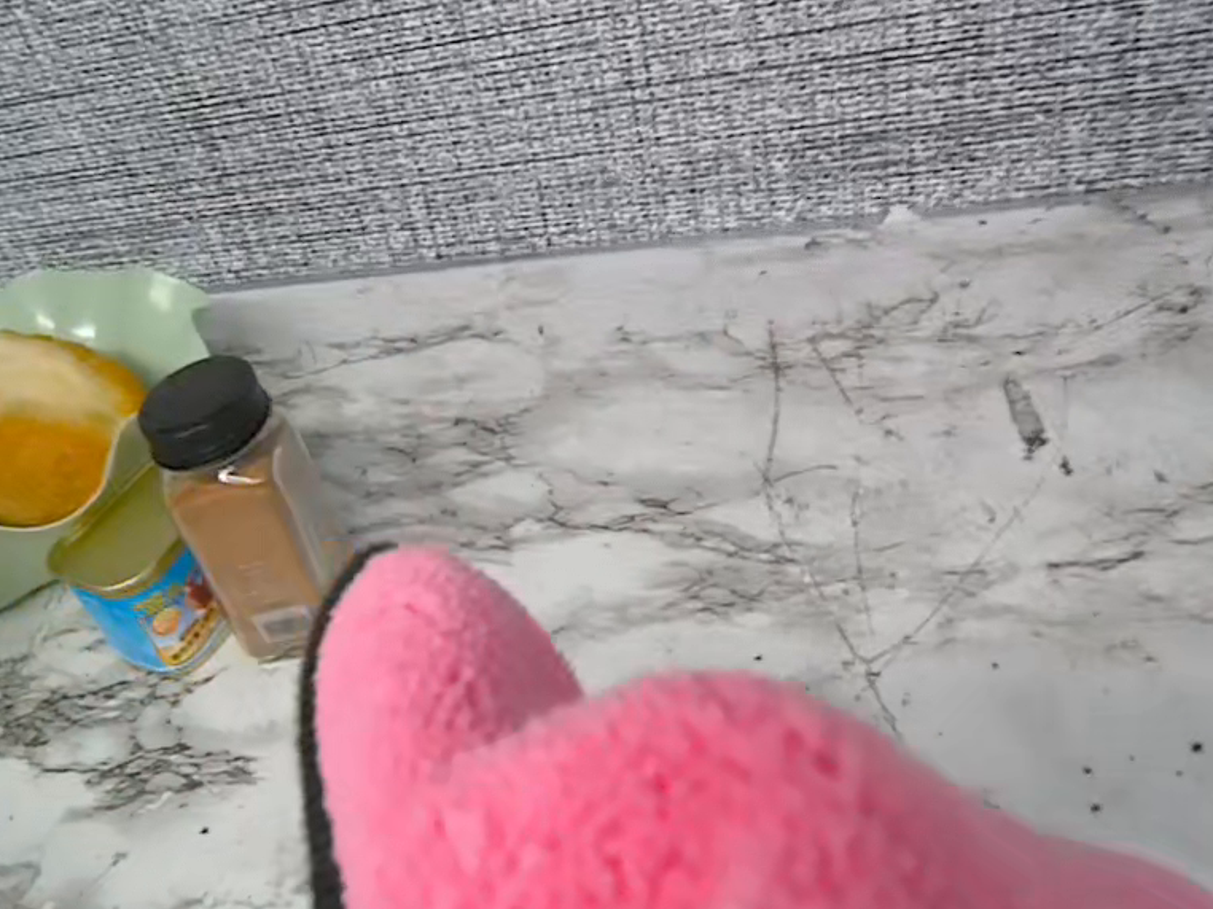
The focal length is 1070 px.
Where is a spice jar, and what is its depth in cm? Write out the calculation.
Pixel: (242, 486)
Edge pixels: (184, 539), (314, 468)
Size in the image = sqrt((314 - 184)^2 + (539 - 468)^2) = 148 px
Physical size ≈ 5.0 cm
Distance from the camera = focal length * physical size / size in the image = 1070 * 5.0 / 148 = 36.1 cm
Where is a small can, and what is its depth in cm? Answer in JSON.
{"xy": [156, 618], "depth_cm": 41.2}
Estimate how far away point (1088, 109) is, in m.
0.491
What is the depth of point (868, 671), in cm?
35.7
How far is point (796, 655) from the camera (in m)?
0.370
